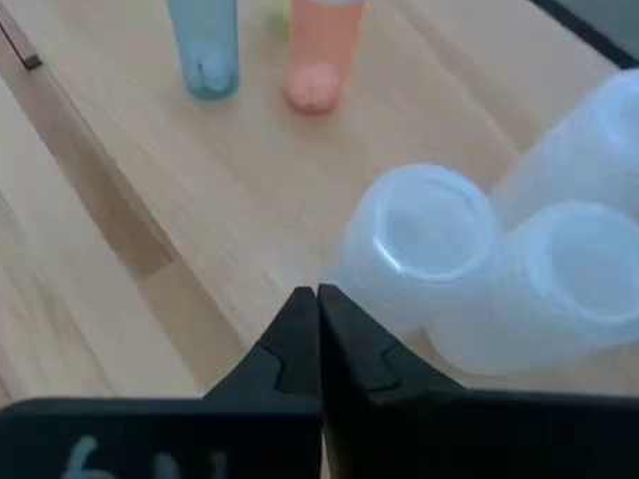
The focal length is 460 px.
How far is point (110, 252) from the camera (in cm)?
31.6
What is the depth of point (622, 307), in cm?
9.1
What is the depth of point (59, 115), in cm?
36.0
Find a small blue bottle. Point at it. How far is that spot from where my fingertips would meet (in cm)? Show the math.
Where the fingertips would meet: at (311, 307), depth ~ 10.9 cm
Small blue bottle: at (202, 32), depth ~ 15.4 cm
Ahead = object depth - fingertip depth = 15.4 - 10.9 = 4.5 cm
Right of the fingertips ~ -3.2 cm
Down from the fingertips ~ -8.5 cm
Straight-line distance = sqrt(ahead**2 + right**2 + down**2) = sqrt(4.5**2 + (-3.2)**2 + (-8.5)**2) = 10.1 cm
